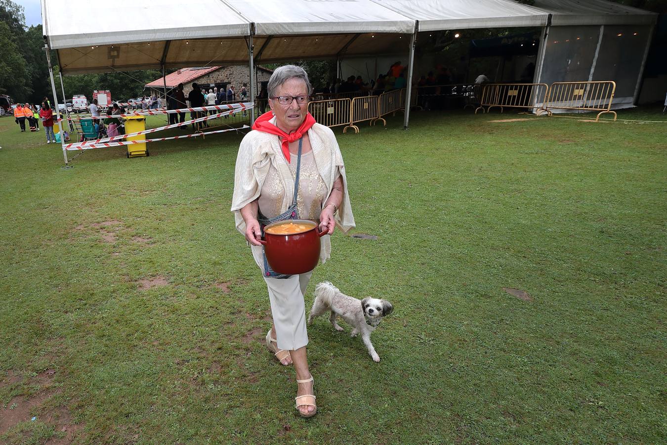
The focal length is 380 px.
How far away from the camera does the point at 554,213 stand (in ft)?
17.0

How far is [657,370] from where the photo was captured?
255 centimetres

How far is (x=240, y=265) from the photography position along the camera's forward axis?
4.11m

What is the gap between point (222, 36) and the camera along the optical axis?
946 centimetres

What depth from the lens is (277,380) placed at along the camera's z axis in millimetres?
2607

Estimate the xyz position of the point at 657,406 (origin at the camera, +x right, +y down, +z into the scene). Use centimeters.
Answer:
(194, 110, 228)

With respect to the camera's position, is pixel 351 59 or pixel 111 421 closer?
pixel 111 421

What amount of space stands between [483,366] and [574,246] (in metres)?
2.44

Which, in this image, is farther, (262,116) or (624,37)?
(624,37)

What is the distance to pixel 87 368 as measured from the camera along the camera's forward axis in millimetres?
2707

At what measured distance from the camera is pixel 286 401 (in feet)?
7.97

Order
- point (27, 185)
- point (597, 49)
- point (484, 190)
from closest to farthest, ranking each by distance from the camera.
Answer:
point (484, 190), point (27, 185), point (597, 49)

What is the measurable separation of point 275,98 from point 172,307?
88.5 inches

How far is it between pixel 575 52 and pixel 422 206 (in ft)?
37.5

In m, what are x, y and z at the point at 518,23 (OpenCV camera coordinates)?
(5.54, -5.94, 11.40)

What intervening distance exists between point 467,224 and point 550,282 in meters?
1.47

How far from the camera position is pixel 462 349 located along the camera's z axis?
2.81 metres

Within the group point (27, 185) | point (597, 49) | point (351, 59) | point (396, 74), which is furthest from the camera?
point (351, 59)

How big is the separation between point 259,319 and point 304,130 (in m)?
1.77

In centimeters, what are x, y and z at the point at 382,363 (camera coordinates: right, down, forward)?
(35, 101, 273)

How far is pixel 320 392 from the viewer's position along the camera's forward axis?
2486 mm

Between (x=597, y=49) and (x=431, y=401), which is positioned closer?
(x=431, y=401)

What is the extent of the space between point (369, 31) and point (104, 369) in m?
10.1
